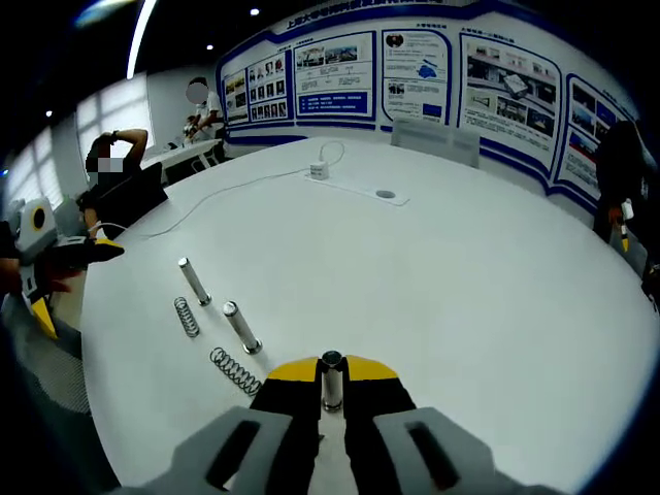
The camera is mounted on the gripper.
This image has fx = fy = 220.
For the spot at pixel <404, 207> versus the spot at pixel <292, 276>, the deeper object is the spot at pixel <404, 207>.
From the lens, the spot at pixel <172, 308> is about 0.197 m away.
Looking through the camera, the spot at pixel <377, 196> is about 0.412 m away.
